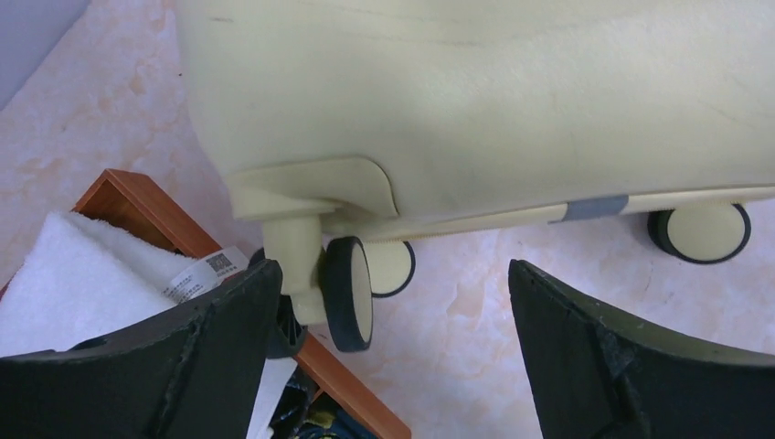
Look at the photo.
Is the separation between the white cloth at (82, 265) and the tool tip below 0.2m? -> Nope.
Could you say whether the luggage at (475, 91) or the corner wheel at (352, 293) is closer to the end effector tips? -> Go with the corner wheel.
